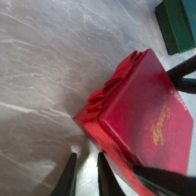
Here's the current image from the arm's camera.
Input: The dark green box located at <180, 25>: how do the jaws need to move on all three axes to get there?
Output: 13.9 cm right, then 10.2 cm up, then 12.9 cm forward
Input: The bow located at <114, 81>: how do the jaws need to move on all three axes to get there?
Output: 1.8 cm right, then 6.3 cm up, then 0.8 cm forward
